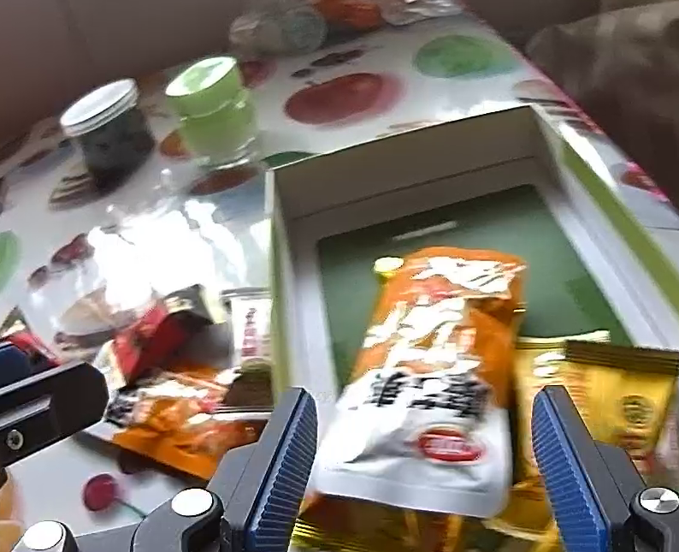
the point at column 41, row 118 camera distance: 622 mm.
the point at column 327, row 281 compared to the point at column 431, row 44, nearer: The point at column 327, row 281.
sensor-to-point at column 219, row 507 distance: 80 mm.
nearer the camera, the point at column 5, row 463 or the point at column 530, row 93: The point at column 5, row 463.
the point at column 487, row 92 depth (from camera): 346 mm.
point-to-point distance the point at column 5, row 463–the point at column 530, row 93: 360 mm.
distance from the point at column 431, row 44 to the point at column 219, row 507: 443 mm.
